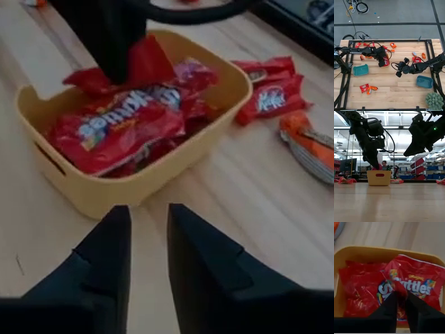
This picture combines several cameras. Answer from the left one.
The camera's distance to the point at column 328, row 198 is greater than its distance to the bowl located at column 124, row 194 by 3 inches.
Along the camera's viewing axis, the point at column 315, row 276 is 10 inches out.
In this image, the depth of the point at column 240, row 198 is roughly 11 inches.
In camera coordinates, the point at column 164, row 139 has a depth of 9 inches.
